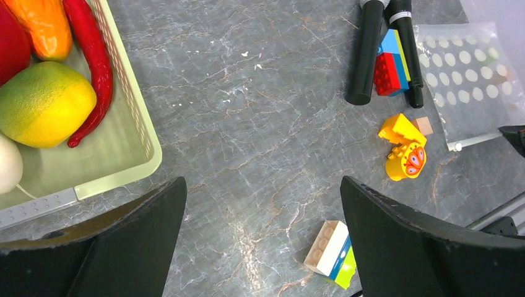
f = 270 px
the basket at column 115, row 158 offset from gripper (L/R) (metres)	left 0.15
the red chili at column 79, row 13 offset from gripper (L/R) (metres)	left 0.18
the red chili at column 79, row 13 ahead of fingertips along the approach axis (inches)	8
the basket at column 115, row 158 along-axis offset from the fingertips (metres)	0.09
